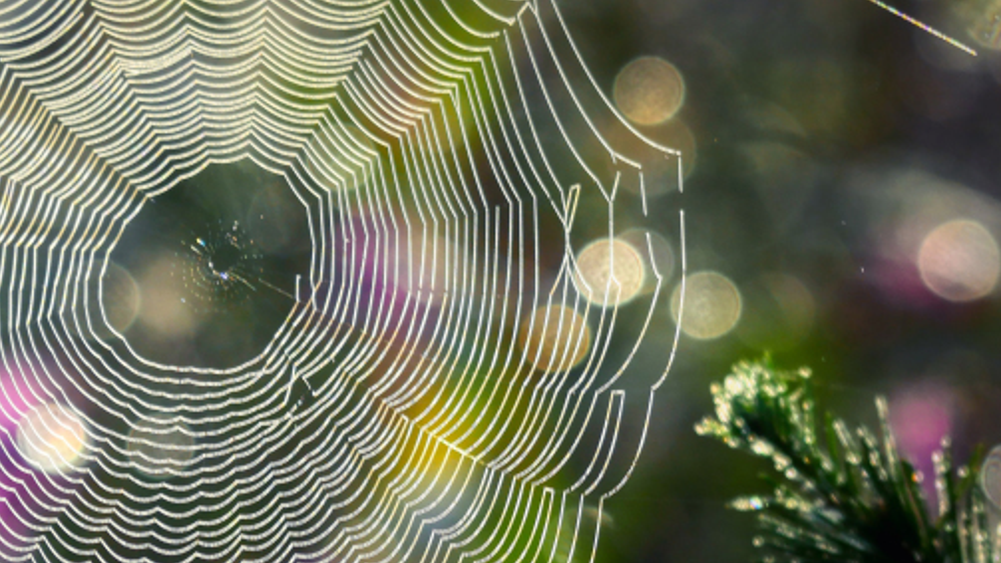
> Work out how far the surface at (550, 345) is from the camera's viewpoint.
31 cm
> From the camera's point of view, which is nearer: the surface at (832, 506) or the spider web center hub?
the surface at (832, 506)
> distance from camera to the surface at (697, 68)?
34 cm
> Can you estimate how far the surface at (550, 345) is from the spider web center hub at (211, 267)?
9 cm
> Report the depth value at the surface at (90, 58).
33 cm
> For the log: distance between the surface at (90, 58) and the surface at (697, 68)?
13 cm
